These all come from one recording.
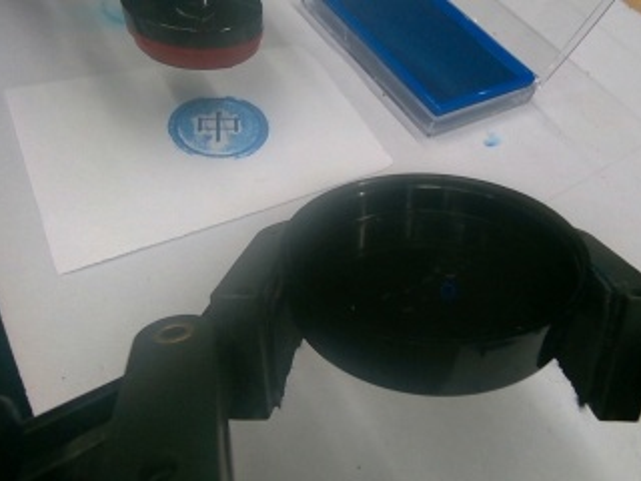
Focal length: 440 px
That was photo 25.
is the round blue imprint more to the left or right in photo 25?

left

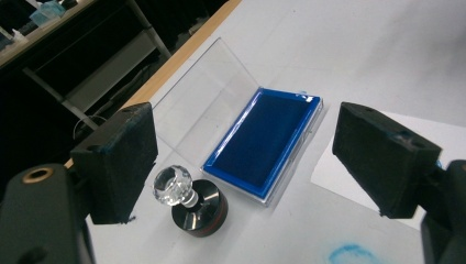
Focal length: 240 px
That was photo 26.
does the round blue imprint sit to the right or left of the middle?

right

